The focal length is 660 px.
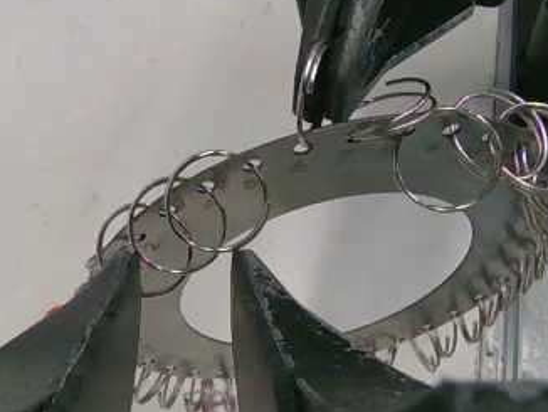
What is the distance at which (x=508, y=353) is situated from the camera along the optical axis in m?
0.357

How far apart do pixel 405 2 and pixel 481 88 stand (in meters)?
0.297

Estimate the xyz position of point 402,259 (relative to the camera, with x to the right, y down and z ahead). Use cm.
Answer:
(7.1, 3.0, 38.4)

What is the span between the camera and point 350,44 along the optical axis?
14.4 cm

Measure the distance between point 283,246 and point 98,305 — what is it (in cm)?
28.8

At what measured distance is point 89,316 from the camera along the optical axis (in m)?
0.099

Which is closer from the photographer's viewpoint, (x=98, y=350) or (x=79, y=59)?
(x=98, y=350)

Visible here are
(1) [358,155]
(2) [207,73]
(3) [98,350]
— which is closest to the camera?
(3) [98,350]

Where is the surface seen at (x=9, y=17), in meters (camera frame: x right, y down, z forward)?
(-0.219, -0.157, 0.519)

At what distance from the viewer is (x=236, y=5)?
512 mm

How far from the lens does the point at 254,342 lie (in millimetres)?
98

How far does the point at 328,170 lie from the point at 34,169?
32.9 cm

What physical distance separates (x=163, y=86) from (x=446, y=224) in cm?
21.4

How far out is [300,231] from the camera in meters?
0.396

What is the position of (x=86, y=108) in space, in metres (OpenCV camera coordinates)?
(-0.134, -0.070, 0.458)

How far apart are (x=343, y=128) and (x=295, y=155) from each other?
0.012 m

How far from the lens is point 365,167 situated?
152 mm

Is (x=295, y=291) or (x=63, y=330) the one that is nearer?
(x=63, y=330)

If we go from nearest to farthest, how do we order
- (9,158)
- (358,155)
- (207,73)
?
(358,155)
(9,158)
(207,73)

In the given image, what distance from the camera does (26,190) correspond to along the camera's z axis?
42.0 centimetres

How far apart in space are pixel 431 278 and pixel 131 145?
0.207 m

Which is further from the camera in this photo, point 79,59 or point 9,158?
point 79,59

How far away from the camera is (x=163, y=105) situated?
1.497 ft
